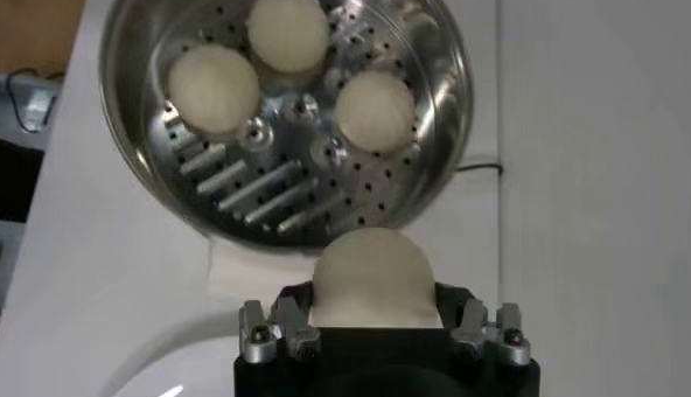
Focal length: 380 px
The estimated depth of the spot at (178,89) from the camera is 31.6 centimeters.
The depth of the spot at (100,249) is 45.5 centimeters.
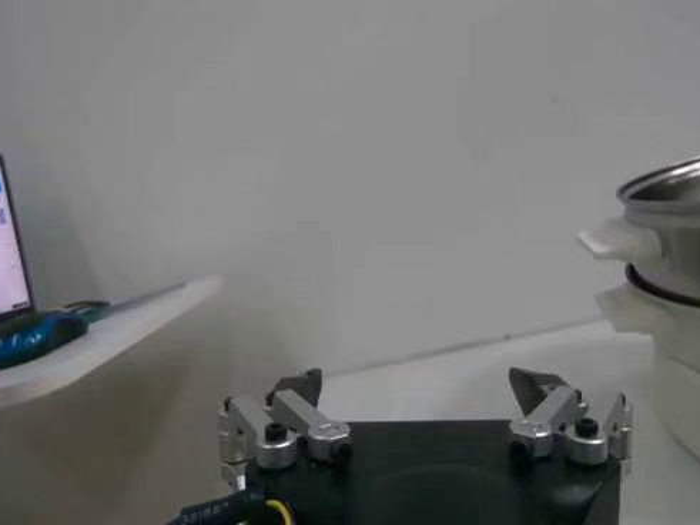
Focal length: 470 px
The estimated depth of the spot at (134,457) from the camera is 86.6 centimeters.
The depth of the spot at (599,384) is 50.0 centimeters.
